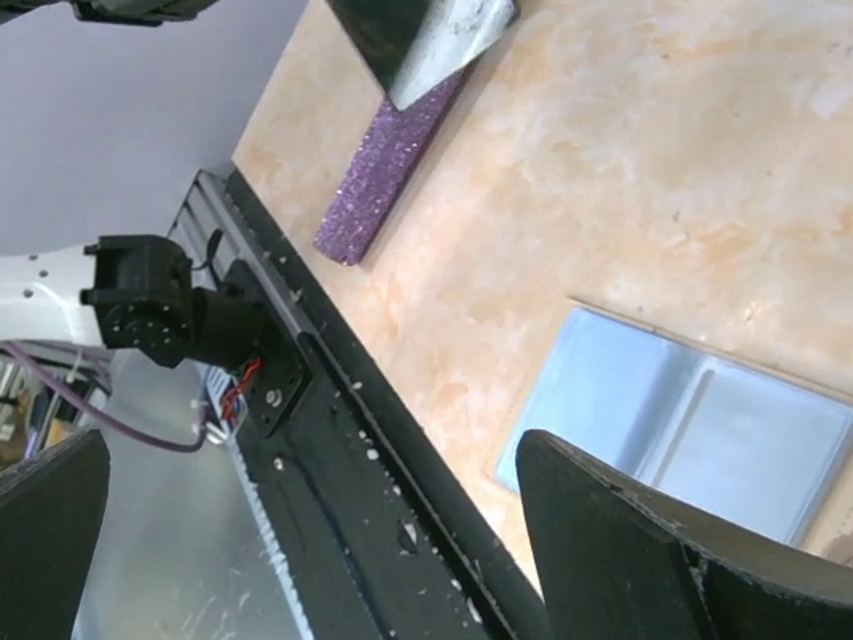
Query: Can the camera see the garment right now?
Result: no
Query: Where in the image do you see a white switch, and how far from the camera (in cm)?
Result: The camera can't see the white switch from here.
